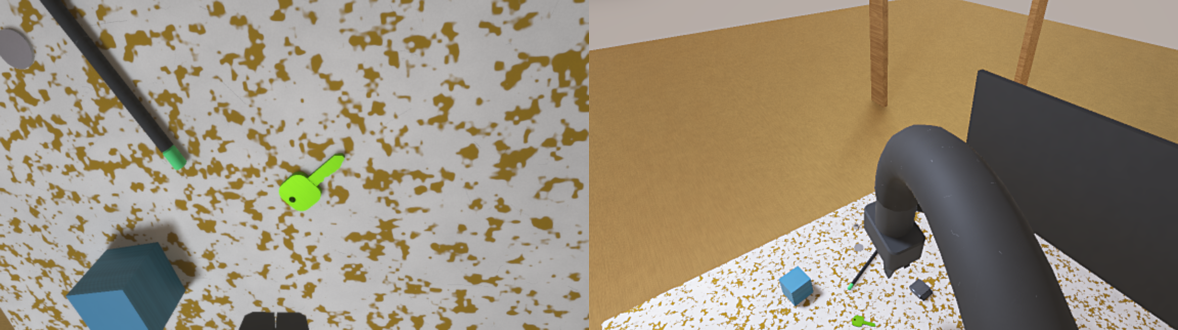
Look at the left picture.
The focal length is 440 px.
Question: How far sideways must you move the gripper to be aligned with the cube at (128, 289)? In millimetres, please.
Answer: Left: 95 millimetres

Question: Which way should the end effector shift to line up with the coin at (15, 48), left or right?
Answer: Left

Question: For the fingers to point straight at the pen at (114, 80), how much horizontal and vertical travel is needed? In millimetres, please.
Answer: Left: 93 millimetres and up: 6 millimetres

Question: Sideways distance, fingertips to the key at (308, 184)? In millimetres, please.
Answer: Right: 7 millimetres

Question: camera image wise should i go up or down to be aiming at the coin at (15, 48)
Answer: Up

